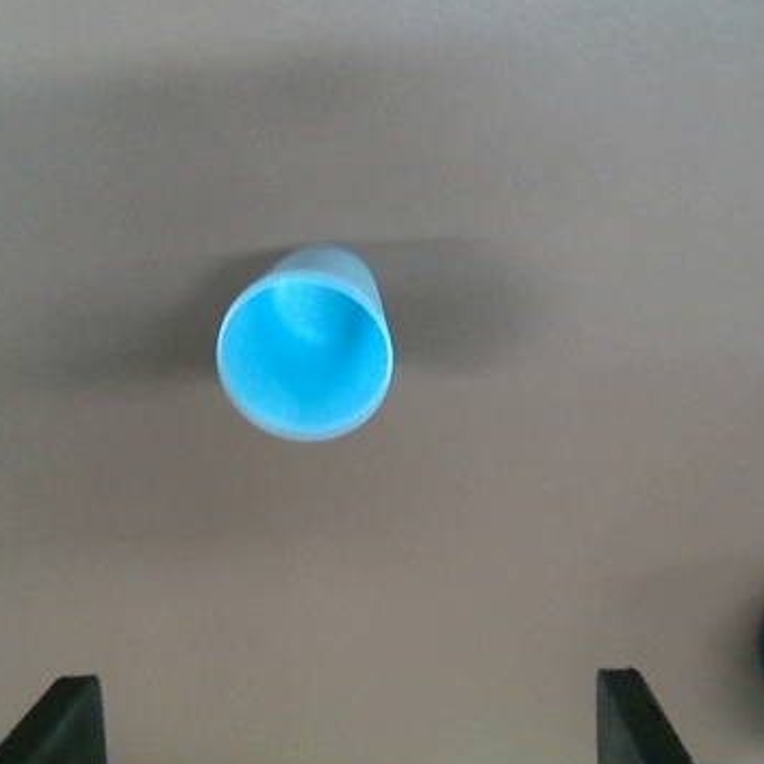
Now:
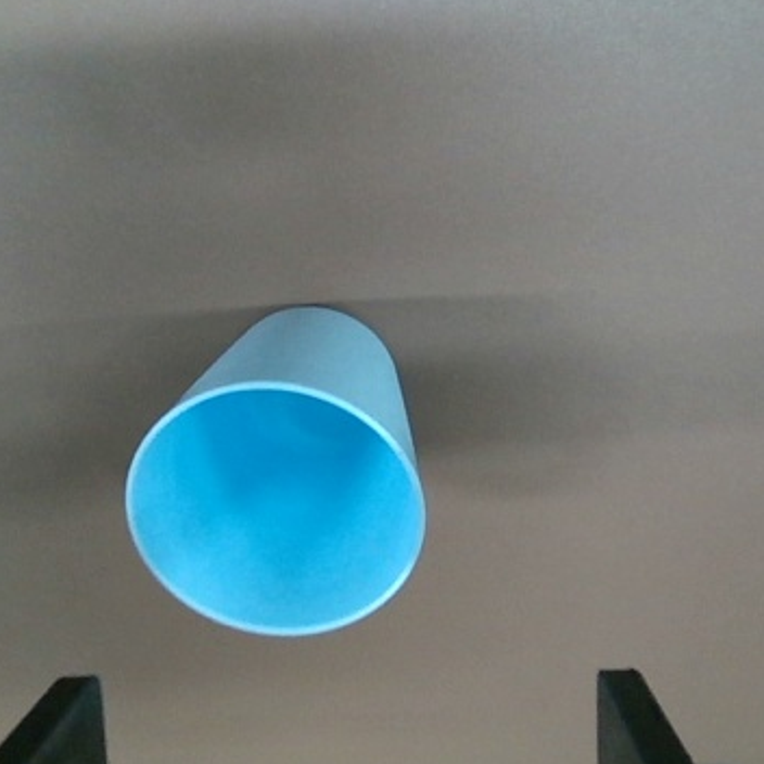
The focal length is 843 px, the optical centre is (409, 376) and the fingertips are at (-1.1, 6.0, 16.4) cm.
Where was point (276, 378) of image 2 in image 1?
[306, 274]
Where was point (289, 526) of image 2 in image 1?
[308, 387]
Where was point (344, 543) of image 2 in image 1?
[343, 390]
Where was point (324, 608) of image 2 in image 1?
[330, 426]
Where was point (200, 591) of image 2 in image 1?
[256, 415]
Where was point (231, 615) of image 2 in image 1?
[274, 429]
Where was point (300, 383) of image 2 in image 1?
[321, 277]
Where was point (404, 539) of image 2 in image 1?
[383, 385]
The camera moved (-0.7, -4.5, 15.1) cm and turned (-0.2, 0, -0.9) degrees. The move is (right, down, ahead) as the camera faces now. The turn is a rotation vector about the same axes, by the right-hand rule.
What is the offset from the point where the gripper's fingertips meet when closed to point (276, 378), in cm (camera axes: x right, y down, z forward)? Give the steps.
Same point in image 1: (306, 274)
Lens distortion: small
Corrected for the turn = (306, 274) rotated by (0.2, 0, 0.9) degrees = (308, 269)
Disparity in y = 269 - 378 = -109 px
Pixels from centre = 269 - 376 = -107 px
Depth = (focal length · move down - pixels from centre · move ahead) / disparity = (843 · (-4.5) - (-107) · 15.1) / (-109) = (-3793.5 - (-1615.7)) / (-109) = -2177.8 / (-109) = 20.0 cm
Right of the camera = (x - centre x) · depth / focal length = (276 - 409) · 20.0 / 843 = -3.2 cm
Down from the camera = (y - centre y) · depth / focal length = (378 - 376) · 20.0 / 843 = 0.0 cm
From the fingertips = (right, down, depth) - fingertips = (-3.2, 0.0, 20.0) - (-1.1, 6.0, 16.4) = (-2.1, -6.0, 3.6) cm
Between the fingers? no
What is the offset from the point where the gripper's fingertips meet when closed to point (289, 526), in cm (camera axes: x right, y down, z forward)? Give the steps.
Same point in image 1: (308, 387)
Lens distortion: small
Corrected for the turn = (308, 387) rotated by (0.2, 0, 0.9) degrees = (308, 382)
Disparity in y = 382 - 526 = -144 px
Pixels from centre = 382 - 376 = 6 px
Depth = (focal length · move down - pixels from centre · move ahead) / disparity = (843 · (-4.5) - 6 · 15.1) / (-144) = (-3793.5 - 90.6) / (-144) = -3884.1 / (-144) = 27.0 cm
Right of the camera = (x - centre x) · depth / focal length = (289 - 409) · 27.0 / 843 = -3.8 cm
Down from the camera = (y - centre y) · depth / focal length = (526 - 376) · 27.0 / 843 = 4.8 cm
From the fingertips = (right, down, depth) - fingertips = (-3.8, 4.8, 27.0) - (-1.1, 6.0, 16.4) = (-2.7, -1.2, 10.6) cm
Between the fingers? no
